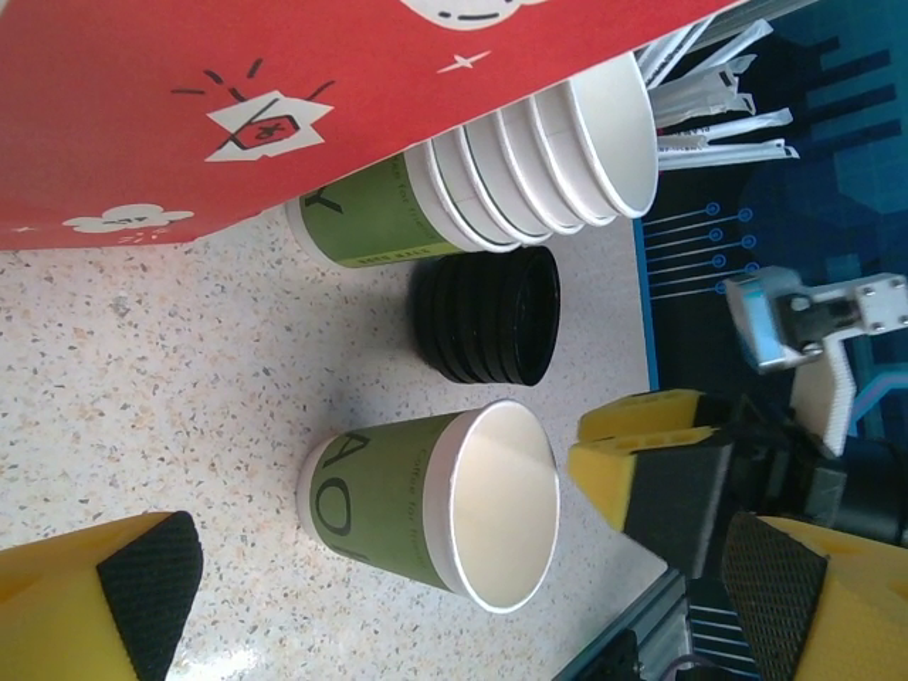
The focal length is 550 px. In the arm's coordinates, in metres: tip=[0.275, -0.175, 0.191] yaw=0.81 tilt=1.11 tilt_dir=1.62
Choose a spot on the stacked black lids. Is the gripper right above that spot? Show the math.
Stacked black lids: pixel (490, 315)
Going straight down, the gripper lands at: (58, 502)
Error right in the image ≈ 0.181 m
Error up in the image ≈ 0.100 m
Image right, in the arm's axes = (cos(yaw), sin(yaw)) = (cos(0.81), sin(0.81)) = (0.689, 0.724)
Image up, in the arm's axes = (-sin(yaw), cos(yaw)) = (-0.724, 0.689)
Move = error right · image right + error up · image up = 0.181 · (0.689, 0.724) + 0.100 · (-0.724, 0.689) = (0.052, 0.200) m
Target = tip + move = (0.275, -0.175) + (0.052, 0.200) = (0.327, 0.025) m
Distance to move = √(0.052² + 0.200²) = 0.207 m
Lined up (within 0.02 m)? 0.207 ≥ 0.02, so no
